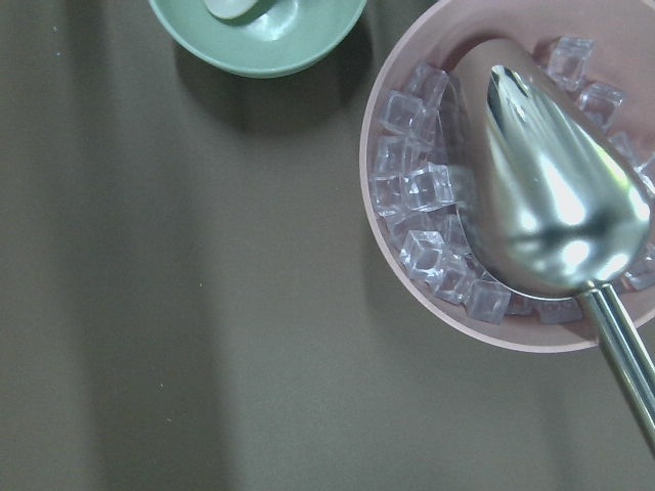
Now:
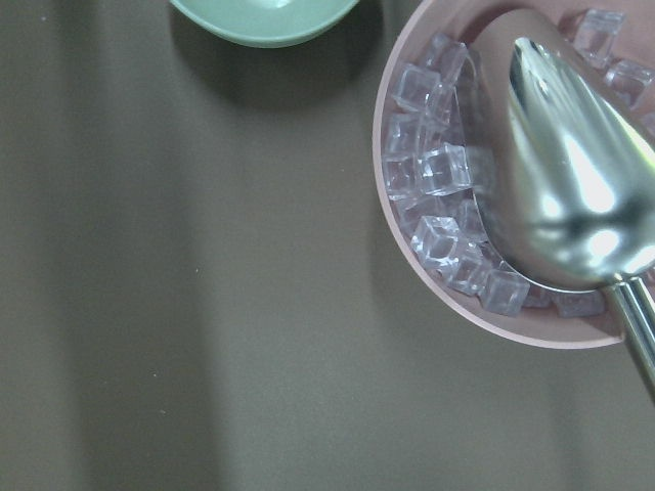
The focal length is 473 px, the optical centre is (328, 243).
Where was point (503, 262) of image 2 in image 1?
[485, 272]
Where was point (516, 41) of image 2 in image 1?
[492, 68]
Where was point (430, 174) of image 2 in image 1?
[416, 191]
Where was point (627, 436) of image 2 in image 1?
[616, 439]
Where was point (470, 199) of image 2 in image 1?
[453, 215]
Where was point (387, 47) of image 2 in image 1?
[376, 74]
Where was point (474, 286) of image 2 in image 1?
[460, 296]
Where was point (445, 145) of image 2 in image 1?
[429, 165]
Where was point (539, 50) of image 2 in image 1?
[514, 76]
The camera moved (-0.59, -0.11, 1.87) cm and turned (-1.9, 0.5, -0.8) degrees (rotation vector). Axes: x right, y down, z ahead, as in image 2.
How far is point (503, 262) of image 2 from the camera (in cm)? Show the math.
In image 1: (485, 272)
Lens distortion: small
Without the rotation = (485, 272) rotated by (1.9, -0.5, 0.8) degrees = (480, 258)
Shift in x = 480 - 503 = -23 px
Pixels from centre = 480 - 328 = 152 px
Depth = (focal length * move right - pixels from centre * move ahead) / shift = (473 * (-0.59) - 152 * 1.87) / (-23) = (-279.07 - 284.24) / (-23) = -563.31 / (-23) = 24.5 cm
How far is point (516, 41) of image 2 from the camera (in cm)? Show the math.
In image 1: (492, 68)
Lens distortion: small
Without the rotation = (492, 68) rotated by (1.9, -0.5, 0.8) degrees = (492, 53)
Shift in x = 492 - 516 = -24 px
Pixels from centre = 492 - 328 = 164 px
Depth = (focal length * move right - pixels from centre * move ahead) / shift = (473 * (-0.59) - 164 * 1.87) / (-24) = (-279.07 - 306.68) / (-24) = -585.75 / (-24) = 24.4 cm
